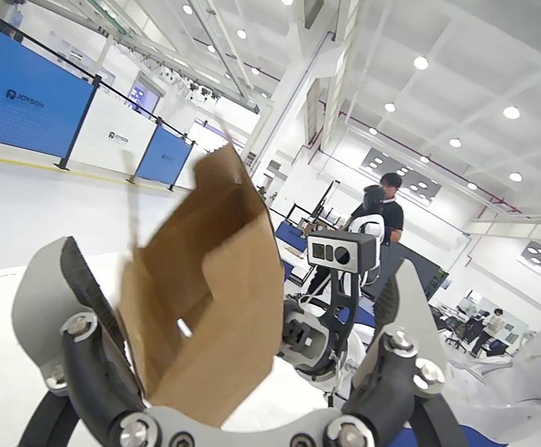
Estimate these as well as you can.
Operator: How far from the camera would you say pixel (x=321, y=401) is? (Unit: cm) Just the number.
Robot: 57
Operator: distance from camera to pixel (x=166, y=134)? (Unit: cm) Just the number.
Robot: 464
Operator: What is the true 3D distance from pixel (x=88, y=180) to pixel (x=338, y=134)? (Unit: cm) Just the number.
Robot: 647
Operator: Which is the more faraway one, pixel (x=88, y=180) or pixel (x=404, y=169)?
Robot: pixel (x=404, y=169)
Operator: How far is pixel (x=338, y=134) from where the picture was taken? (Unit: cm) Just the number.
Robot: 805
